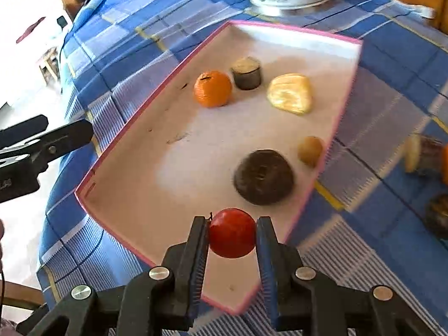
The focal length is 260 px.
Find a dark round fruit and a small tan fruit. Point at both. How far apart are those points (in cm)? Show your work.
Dark round fruit: at (263, 182), depth: about 19.1 cm
Small tan fruit: at (309, 150), depth: about 20.3 cm
Difference across the image: about 4.6 cm
Depth difference = 20.3 - 19.1 = 1.2 cm
Total distance = sqrt(difference across the image^2 + depth difference^2) = sqrt(4.6^2 + 1.2^2) = 4.8 cm
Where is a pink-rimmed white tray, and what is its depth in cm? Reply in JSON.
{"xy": [119, 151], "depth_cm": 25.4}
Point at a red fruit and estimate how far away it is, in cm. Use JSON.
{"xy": [233, 232], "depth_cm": 11.8}
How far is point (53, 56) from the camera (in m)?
1.625
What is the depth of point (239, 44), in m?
0.340
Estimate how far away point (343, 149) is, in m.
0.222
